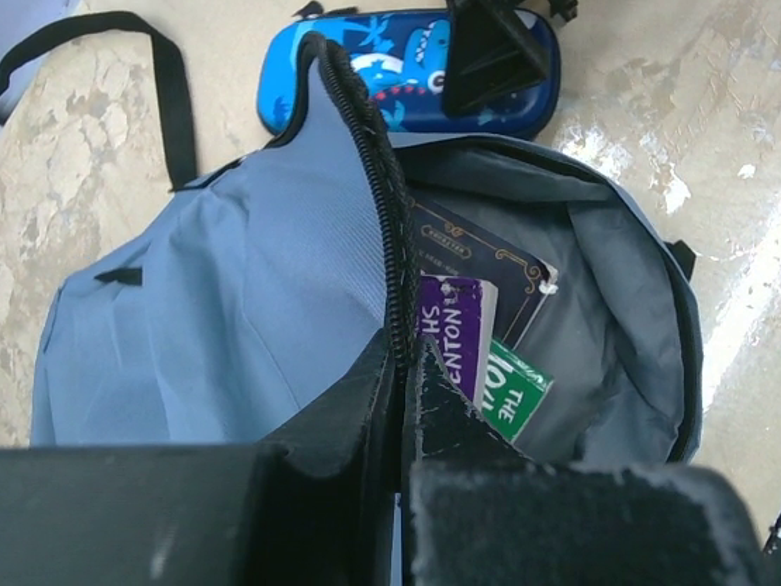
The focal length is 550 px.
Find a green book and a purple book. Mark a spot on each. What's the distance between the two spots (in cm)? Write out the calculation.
Green book: pixel (517, 388), depth ~ 30.3 cm
Purple book: pixel (458, 304), depth ~ 29.9 cm
Gap in the image plane ~ 5.7 cm
Depth gap = 30.3 - 29.9 = 0.4 cm
Straight-line distance = sqrt(gap in the image plane**2 + depth gap**2) = sqrt(5.7**2 + 0.4**2) = 5.7 cm
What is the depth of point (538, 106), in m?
0.360
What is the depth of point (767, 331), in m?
0.342
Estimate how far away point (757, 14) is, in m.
0.375
